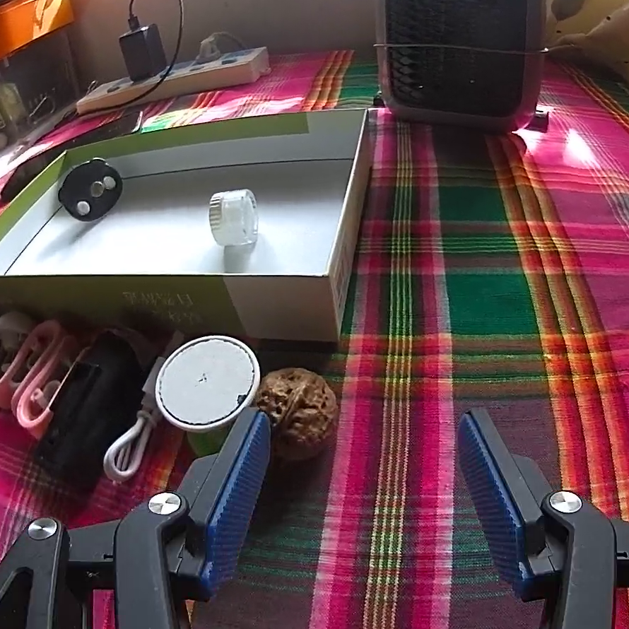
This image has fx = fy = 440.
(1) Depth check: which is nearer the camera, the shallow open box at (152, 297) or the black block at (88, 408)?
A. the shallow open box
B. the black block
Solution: B. the black block
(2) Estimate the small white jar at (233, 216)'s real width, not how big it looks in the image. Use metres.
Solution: 0.024 metres
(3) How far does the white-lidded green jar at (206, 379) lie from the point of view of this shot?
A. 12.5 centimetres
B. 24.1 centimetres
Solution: A. 12.5 centimetres
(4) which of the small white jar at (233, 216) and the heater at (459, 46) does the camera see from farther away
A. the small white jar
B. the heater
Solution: B. the heater
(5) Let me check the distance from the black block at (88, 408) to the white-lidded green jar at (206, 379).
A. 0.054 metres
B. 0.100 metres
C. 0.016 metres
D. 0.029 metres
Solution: A. 0.054 metres
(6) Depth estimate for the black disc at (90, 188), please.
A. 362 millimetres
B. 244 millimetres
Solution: B. 244 millimetres
